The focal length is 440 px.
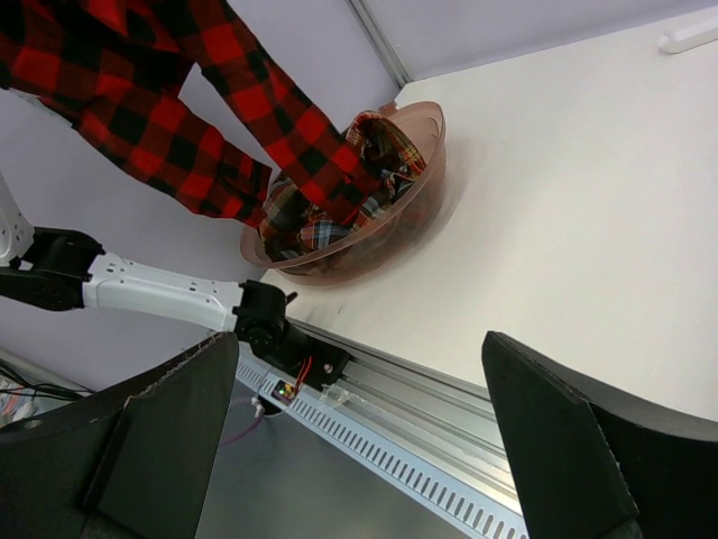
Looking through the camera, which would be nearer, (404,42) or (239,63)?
(239,63)

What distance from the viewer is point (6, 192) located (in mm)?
497

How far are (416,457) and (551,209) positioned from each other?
1.244ft

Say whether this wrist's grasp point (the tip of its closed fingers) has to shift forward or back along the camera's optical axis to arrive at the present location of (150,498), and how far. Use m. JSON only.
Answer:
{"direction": "back", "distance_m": 0.061}

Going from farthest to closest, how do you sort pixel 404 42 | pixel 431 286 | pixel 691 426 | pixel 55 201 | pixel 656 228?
1. pixel 404 42
2. pixel 55 201
3. pixel 431 286
4. pixel 656 228
5. pixel 691 426

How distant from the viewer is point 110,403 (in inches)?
3.31

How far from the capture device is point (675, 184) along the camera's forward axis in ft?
1.727

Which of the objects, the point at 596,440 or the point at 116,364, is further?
the point at 116,364

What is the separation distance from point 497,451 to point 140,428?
1.436ft

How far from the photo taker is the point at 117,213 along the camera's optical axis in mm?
778

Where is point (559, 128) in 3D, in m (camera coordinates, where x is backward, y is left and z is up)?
(-0.709, -0.319, 0.237)

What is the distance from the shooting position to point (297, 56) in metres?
0.974

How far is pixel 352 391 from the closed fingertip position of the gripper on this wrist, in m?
0.484

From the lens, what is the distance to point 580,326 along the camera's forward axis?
0.485 meters

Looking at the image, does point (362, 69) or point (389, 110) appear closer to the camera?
point (389, 110)

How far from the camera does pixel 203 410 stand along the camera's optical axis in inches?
4.58

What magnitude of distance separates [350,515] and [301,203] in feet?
1.634

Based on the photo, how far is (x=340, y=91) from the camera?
1067mm

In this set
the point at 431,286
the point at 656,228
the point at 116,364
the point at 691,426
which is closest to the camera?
the point at 691,426

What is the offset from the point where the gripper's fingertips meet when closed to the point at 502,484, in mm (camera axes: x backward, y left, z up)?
(-281, -139, -188)

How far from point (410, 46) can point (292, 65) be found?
318 millimetres

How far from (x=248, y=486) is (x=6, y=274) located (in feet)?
1.328

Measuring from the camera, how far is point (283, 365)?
0.682 m

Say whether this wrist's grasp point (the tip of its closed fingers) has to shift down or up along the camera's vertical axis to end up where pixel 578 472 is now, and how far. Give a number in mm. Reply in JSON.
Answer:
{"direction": "down", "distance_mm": 18}

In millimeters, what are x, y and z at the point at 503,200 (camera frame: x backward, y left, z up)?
(-680, -217, 115)

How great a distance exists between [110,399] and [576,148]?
716 mm

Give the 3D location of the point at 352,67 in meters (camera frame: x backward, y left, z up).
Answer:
(-1.080, 0.026, 0.510)
